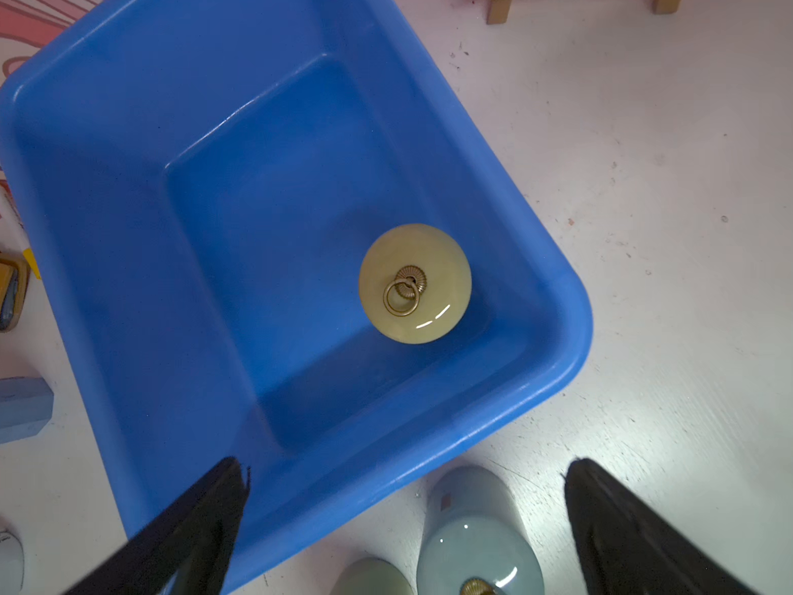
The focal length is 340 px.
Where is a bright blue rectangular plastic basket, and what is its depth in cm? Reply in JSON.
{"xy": [227, 131], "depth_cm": 37.7}
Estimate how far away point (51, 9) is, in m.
0.325
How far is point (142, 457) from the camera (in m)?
0.225
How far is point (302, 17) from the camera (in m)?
0.323
